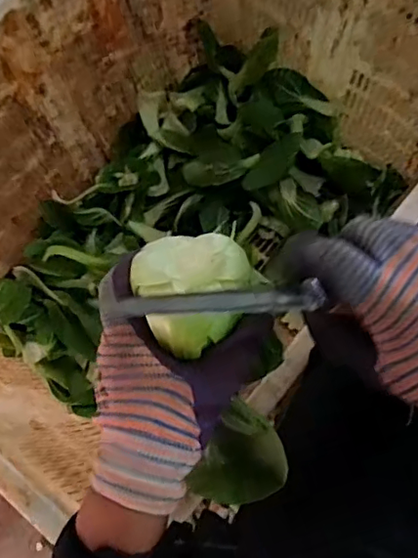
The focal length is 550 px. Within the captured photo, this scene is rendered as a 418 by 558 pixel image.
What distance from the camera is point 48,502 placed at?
1.484 ft

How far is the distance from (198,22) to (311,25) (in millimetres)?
162

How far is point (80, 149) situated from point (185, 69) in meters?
0.222

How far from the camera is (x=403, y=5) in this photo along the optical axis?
645 mm

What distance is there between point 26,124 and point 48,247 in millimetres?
178

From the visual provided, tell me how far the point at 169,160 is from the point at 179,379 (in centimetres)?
62.6

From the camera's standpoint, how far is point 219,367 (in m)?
0.298

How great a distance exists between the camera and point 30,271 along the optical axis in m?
0.800

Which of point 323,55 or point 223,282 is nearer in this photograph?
point 223,282

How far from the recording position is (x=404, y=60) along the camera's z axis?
0.705 metres

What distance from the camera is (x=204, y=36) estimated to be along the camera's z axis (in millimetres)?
833

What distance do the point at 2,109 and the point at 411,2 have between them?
48.4 cm

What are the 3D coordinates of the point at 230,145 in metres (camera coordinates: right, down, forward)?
(0.034, -0.204, 0.862)

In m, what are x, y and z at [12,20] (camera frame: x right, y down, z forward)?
(-0.206, -0.269, 0.600)

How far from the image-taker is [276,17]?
2.636ft

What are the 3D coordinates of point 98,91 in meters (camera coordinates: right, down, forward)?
(-0.152, -0.255, 0.776)

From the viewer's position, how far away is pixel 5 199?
29.72 inches

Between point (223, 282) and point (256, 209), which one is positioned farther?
point (256, 209)

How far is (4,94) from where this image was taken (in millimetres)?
648

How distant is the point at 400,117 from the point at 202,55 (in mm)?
320
